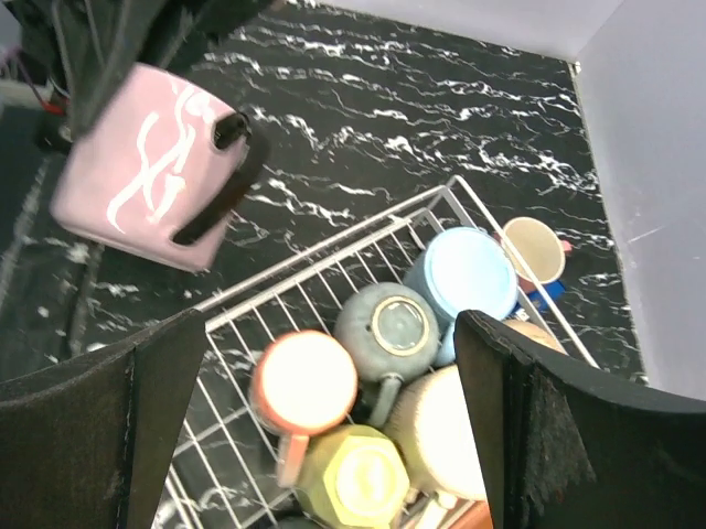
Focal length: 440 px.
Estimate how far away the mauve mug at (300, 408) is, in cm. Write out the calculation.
Actual span ≈ 7.3 cm
Endpoints: (254, 372), (328, 429)
Span in pixels = sqrt((328 - 254)^2 + (429 - 372)^2) = 93 px
Distance from the camera = focal length * actual span / span in pixels = 440 * 7.3 / 93 = 34.5 cm
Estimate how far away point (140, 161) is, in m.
0.207
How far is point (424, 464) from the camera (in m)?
0.322
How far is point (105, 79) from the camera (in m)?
0.205
